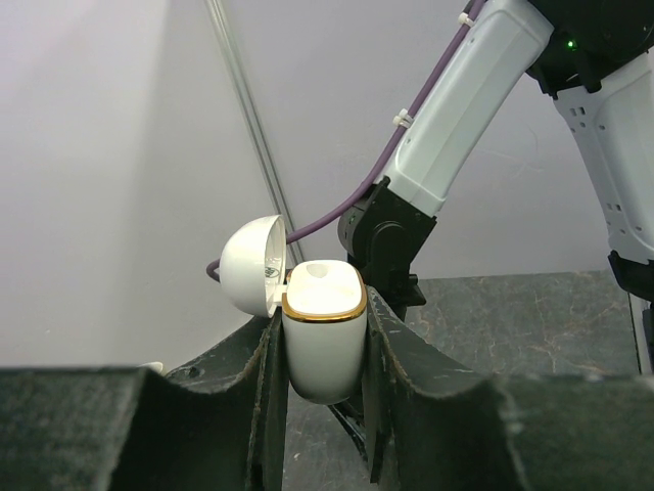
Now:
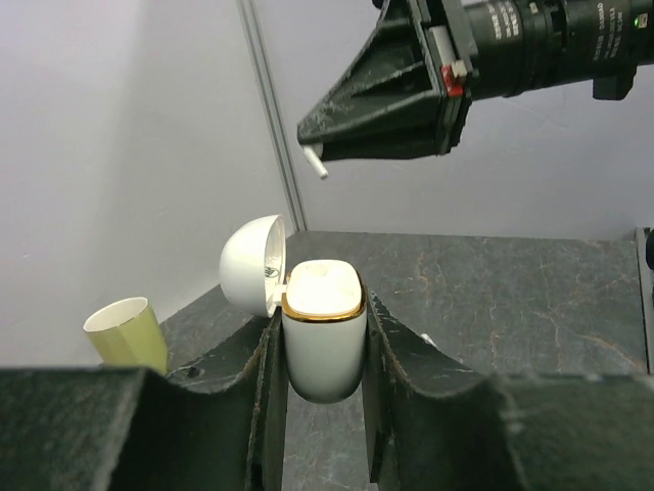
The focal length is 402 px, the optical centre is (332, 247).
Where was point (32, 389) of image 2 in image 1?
on the gripper
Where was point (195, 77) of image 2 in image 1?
[198, 153]
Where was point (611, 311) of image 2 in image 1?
[605, 339]
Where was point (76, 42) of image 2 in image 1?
[92, 135]
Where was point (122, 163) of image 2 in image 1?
[134, 236]
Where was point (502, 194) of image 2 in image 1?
[492, 235]
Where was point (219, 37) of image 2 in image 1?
[218, 115]
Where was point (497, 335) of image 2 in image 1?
[497, 371]
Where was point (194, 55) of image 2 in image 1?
[196, 134]
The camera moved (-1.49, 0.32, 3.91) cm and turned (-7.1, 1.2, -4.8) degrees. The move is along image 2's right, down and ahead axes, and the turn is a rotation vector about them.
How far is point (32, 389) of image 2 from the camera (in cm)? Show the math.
Match in image 1: it moves with the camera, so can't triangulate
Estimated depth ≈ 3.4 cm
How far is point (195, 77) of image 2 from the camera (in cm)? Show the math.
Match in image 1: (198, 153)
Lens distortion: small
Corrected for the turn = (198, 153) rotated by (7.1, -1.2, 4.8) degrees = (194, 86)
Shift in y = 86 - 77 = 9 px, too small to triangulate
Estimated depth ≈ 79.6 cm
